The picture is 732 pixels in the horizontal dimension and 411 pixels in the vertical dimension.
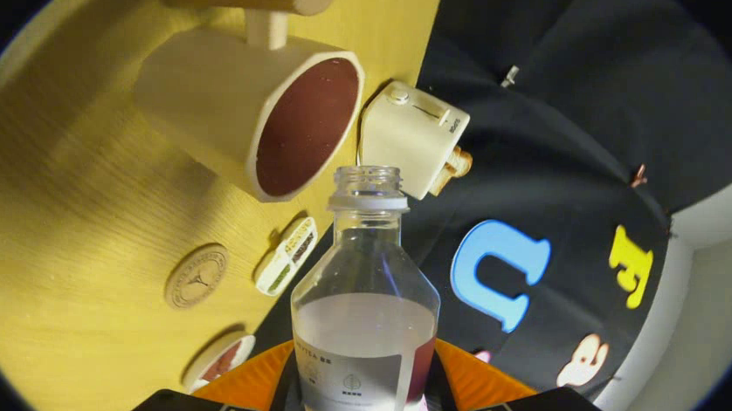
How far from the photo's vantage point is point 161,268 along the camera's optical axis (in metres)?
0.19

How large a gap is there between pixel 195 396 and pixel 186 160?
0.608 ft

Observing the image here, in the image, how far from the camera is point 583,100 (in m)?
0.74

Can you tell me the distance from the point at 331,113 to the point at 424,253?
665mm

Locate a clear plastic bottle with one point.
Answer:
(364, 316)

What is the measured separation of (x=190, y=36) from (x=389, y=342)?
0.605 feet

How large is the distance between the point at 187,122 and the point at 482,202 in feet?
2.79

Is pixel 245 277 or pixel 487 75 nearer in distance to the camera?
pixel 245 277

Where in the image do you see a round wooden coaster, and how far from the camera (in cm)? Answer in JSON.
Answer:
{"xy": [196, 276], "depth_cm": 23.4}

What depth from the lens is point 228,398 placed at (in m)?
0.07

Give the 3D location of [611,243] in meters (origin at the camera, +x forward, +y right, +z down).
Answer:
(0.804, 0.955, 0.148)

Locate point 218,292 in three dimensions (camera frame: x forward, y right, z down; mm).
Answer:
(281, -168, 111)

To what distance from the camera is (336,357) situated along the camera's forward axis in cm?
8.6

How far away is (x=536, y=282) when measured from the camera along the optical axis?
734mm

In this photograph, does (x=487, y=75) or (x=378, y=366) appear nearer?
(x=378, y=366)

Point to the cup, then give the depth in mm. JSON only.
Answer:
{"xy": [243, 103], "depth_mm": 83}

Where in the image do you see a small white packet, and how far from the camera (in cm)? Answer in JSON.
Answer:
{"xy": [285, 255], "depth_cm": 39.9}

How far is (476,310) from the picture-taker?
69.6 centimetres

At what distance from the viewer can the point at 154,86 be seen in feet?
0.32

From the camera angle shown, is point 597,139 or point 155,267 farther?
point 597,139

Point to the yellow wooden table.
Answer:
(65,185)

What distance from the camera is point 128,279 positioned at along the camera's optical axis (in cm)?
15.3
